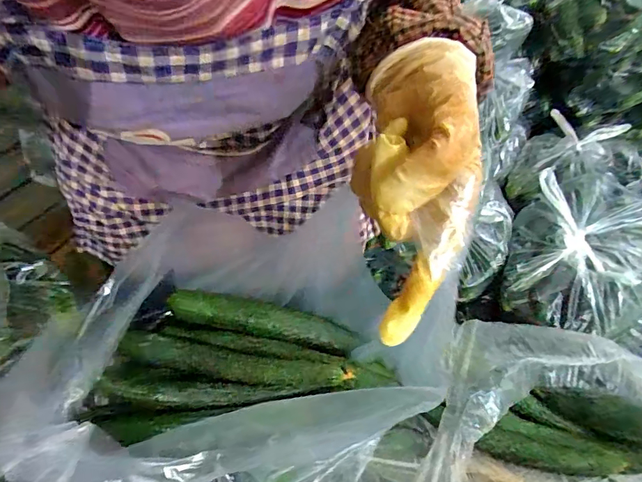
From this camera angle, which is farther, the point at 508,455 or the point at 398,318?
the point at 508,455

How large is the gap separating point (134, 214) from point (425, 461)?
0.45 m

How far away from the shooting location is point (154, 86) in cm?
25.8

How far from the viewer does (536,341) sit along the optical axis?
64.1 centimetres

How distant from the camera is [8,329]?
0.46m

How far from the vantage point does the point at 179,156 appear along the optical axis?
45.2cm

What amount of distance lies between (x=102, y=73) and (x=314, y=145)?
28.0 cm

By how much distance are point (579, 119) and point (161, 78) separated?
117.2 cm

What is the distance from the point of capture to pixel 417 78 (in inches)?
9.95

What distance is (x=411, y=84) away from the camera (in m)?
0.26

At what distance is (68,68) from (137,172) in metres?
0.25

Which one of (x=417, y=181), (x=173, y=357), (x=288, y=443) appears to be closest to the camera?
(x=417, y=181)

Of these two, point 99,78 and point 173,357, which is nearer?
point 99,78

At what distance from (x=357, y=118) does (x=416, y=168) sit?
30.0 centimetres

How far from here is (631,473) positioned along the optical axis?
0.56 metres

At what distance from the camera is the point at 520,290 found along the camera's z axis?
732 mm

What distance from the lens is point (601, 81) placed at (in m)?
1.05

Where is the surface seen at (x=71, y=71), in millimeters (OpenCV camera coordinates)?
(-137, -93, 236)

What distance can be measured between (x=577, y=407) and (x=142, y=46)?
0.68m

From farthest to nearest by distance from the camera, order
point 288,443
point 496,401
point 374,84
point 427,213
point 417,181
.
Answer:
1. point 496,401
2. point 288,443
3. point 374,84
4. point 427,213
5. point 417,181

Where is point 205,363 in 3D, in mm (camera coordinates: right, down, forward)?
(-133, 141, 494)

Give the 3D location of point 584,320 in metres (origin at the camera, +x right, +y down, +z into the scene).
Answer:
(0.405, 0.123, 0.662)

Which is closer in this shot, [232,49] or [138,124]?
[232,49]
